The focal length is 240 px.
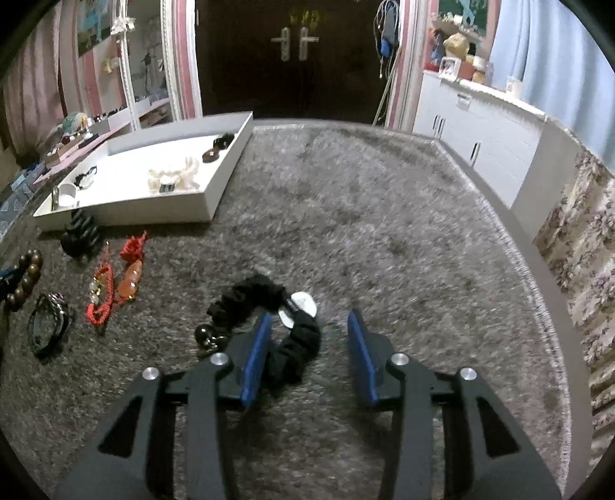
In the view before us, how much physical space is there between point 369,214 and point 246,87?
1765 millimetres

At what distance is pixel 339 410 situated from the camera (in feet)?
0.341

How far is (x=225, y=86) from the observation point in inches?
54.46

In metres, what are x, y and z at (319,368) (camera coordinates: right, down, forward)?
(0.006, 0.064, 0.121)

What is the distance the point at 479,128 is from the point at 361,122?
42.86 inches

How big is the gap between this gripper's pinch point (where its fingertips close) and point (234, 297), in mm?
45

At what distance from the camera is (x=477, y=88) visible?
62.7cm

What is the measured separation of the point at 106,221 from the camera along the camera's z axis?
18.5 centimetres

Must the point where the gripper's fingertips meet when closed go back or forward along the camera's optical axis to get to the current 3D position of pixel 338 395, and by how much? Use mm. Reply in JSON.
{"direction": "back", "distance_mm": 19}

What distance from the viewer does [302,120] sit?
0.430 m

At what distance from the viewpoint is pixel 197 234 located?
0.190 meters

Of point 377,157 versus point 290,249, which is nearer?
point 290,249

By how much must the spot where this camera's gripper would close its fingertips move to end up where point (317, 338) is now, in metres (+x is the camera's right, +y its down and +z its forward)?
(0.004, 0.011, -0.005)

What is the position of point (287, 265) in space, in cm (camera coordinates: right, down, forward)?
(-1.5, 0.9, 17.0)

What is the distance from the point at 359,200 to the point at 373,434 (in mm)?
200

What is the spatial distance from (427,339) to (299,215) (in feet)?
0.476

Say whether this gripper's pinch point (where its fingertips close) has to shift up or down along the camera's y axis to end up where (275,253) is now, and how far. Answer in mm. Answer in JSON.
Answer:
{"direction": "up", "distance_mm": 36}

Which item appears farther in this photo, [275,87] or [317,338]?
[275,87]

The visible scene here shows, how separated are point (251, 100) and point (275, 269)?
71.24 inches

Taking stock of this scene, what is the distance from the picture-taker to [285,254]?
6.97 inches

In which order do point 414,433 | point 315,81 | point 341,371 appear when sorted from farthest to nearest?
1. point 315,81
2. point 341,371
3. point 414,433

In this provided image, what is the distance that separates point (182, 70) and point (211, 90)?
340 mm

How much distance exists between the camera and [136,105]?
1139 millimetres

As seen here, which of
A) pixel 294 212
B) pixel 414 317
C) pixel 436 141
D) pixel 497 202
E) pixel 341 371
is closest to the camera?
pixel 341 371

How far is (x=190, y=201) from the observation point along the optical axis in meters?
0.180

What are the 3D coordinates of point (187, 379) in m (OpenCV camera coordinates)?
(-0.041, 0.043, 0.064)
